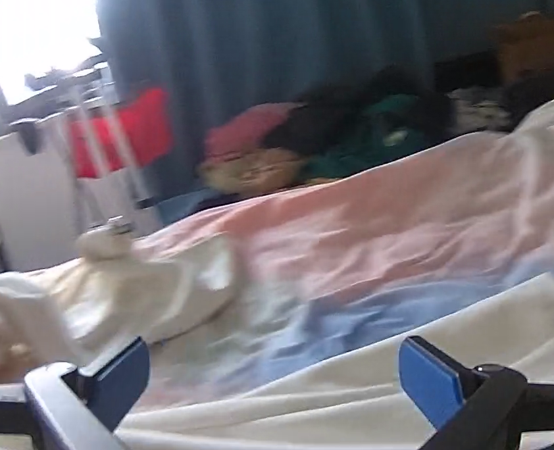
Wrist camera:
> Estimate the distance from the camera to the spot at pixel 301,343.
A. 212 cm
B. 47 cm
C. 449 cm
D. 100 cm
B
> Estimate the distance from the camera to the spot at pixel 422,134.
A. 225 cm
B. 137 cm
C. 83 cm
D. 370 cm
B
> Estimate the distance from the camera to the spot at pixel 187,292.
A. 214 cm
B. 111 cm
C. 57 cm
C
> Estimate the distance from the camera to the spot at pixel 391,250.
A. 117 cm
B. 59 cm
B
> Estimate the distance from the camera to the spot at pixel 232,238.
A. 48 cm
B. 22 cm
C. 70 cm
D. 32 cm
C
> Estimate the distance from the camera to the spot at pixel 188,415.
A. 38 cm
B. 14 cm
C. 8 cm
D. 23 cm
A
